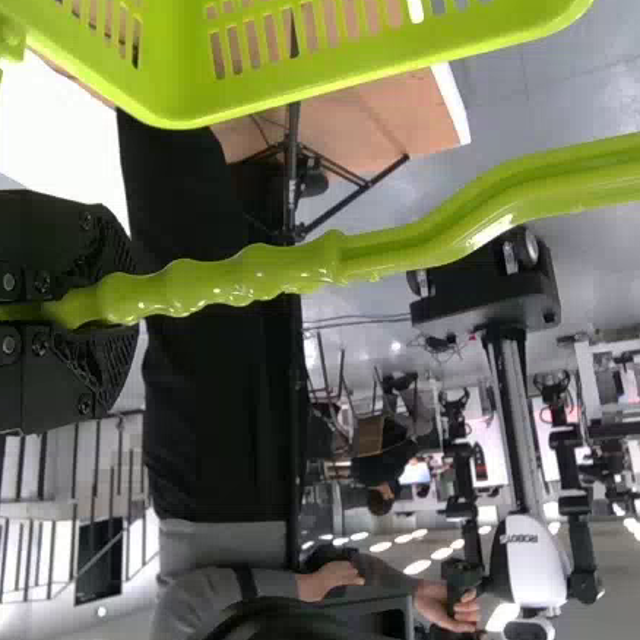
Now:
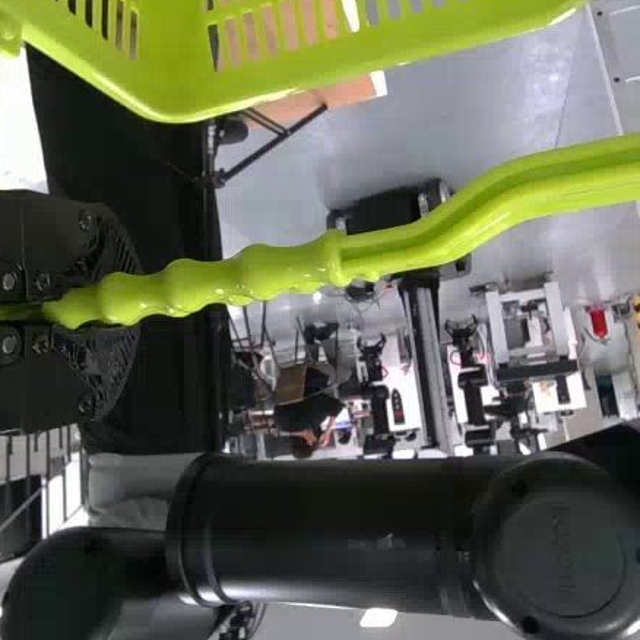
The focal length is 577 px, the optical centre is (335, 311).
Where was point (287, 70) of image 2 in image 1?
moved
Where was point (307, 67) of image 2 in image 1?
moved
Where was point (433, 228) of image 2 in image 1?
moved
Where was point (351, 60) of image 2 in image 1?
moved
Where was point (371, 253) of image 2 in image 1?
moved
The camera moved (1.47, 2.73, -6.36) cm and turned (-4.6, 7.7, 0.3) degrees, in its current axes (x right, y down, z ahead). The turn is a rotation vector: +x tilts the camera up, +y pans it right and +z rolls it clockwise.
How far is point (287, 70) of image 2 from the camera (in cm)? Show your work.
Match in image 1: it moved, so can't triangulate
Depth by eye ≈ 32.6 cm
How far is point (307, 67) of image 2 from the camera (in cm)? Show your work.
Match in image 1: it moved, so can't triangulate
Depth by eye ≈ 32.4 cm
